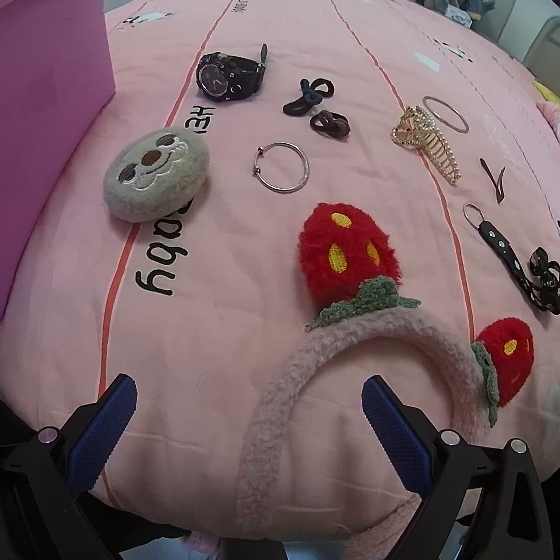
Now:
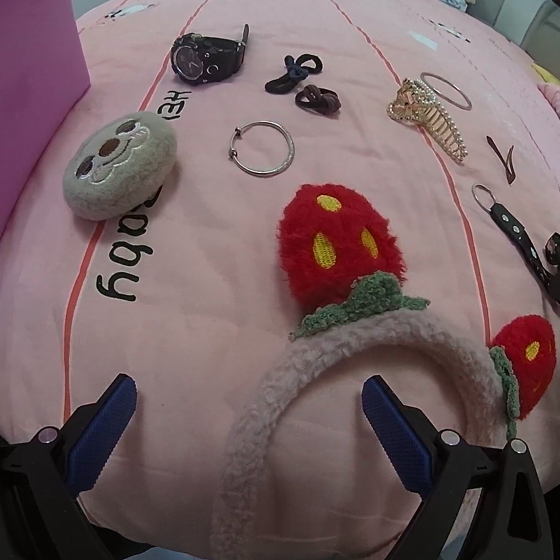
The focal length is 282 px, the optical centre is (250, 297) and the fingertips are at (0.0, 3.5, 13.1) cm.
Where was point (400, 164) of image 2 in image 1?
[401, 184]
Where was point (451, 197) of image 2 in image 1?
[444, 215]
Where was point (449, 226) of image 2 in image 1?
[441, 240]
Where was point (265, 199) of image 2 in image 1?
[284, 212]
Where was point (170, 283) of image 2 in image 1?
[203, 280]
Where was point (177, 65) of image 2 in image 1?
[202, 82]
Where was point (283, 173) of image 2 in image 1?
[300, 191]
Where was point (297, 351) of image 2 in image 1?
[316, 337]
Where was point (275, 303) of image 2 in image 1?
[293, 300]
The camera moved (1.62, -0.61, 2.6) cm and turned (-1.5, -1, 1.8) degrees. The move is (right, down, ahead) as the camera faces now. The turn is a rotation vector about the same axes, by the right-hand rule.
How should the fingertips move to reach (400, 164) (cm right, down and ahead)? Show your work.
Match in image 1: (401, 184)
Lens distortion: too large to triangulate
Depth ≈ 16.5 cm
Right of the camera ≈ 10.8 cm
Down from the camera ≈ -9.6 cm
From the fingertips = (right, down, depth) - fingertips = (10.8, -9.6, 16.5) - (0.0, 3.5, 13.1) = (10.8, -13.1, 3.4) cm
Between the fingers? no
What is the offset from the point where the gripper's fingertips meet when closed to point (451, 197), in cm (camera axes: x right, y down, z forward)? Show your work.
Match in image 1: (444, 215)
Lens distortion: too large to triangulate
Depth ≈ 15.7 cm
Right of the camera ≈ 14.6 cm
Down from the camera ≈ -7.3 cm
From the fingertips = (right, down, depth) - fingertips = (14.6, -7.3, 15.7) - (0.0, 3.5, 13.1) = (14.6, -10.8, 2.6) cm
Between the fingers? no
